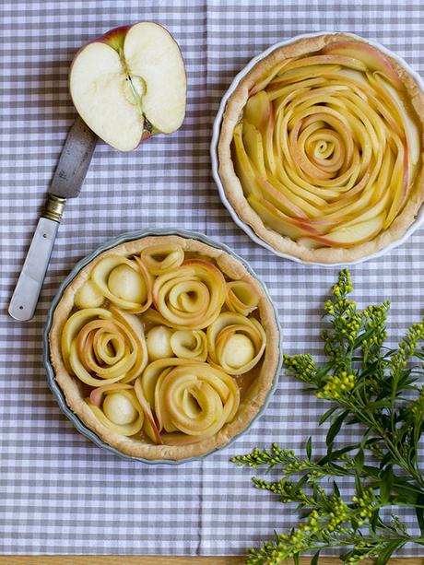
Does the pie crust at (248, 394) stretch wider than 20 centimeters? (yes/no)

No

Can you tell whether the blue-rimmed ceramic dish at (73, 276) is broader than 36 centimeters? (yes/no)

No

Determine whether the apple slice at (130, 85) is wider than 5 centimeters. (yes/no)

Yes

